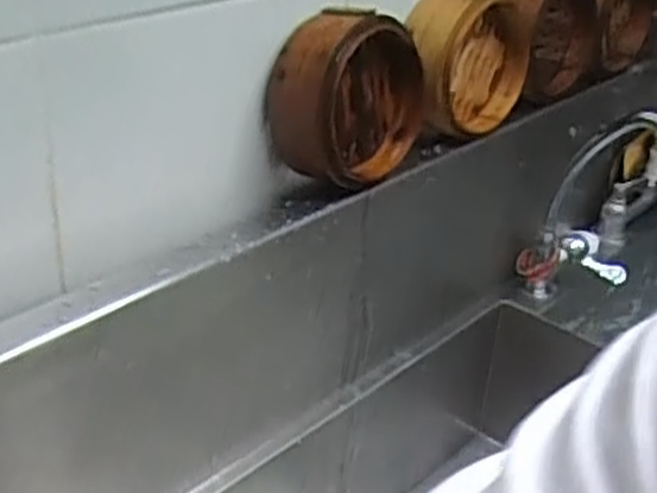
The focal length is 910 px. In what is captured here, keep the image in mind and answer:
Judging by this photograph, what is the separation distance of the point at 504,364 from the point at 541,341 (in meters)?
0.055

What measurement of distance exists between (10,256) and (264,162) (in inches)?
9.83

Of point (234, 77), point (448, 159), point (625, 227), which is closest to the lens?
point (234, 77)

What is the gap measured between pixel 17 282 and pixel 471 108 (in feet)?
1.666

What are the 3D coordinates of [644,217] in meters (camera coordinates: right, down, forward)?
(0.437, -0.039, 1.253)

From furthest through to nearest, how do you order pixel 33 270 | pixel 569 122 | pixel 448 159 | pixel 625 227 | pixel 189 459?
1. pixel 625 227
2. pixel 569 122
3. pixel 448 159
4. pixel 189 459
5. pixel 33 270

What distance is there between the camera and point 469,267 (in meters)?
1.067

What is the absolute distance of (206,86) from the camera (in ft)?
2.442

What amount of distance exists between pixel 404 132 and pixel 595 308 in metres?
0.403

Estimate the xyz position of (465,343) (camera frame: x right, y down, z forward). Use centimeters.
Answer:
(16.3, 11.6, 108.1)

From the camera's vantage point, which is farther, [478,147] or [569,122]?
[569,122]

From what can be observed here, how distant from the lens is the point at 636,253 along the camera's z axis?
1.202 m

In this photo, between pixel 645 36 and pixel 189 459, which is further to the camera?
pixel 645 36

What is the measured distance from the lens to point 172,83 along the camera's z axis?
2.460ft

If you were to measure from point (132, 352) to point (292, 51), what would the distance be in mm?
282

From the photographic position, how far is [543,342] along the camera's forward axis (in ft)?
3.563

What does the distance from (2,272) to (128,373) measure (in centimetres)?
18.4

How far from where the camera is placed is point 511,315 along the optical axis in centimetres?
104.5

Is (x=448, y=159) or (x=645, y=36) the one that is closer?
(x=448, y=159)

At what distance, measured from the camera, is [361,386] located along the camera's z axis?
900 mm

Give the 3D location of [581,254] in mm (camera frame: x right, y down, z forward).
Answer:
(303, 10, 1085)

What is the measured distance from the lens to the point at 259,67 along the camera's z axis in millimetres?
736

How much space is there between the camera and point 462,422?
3.814 feet
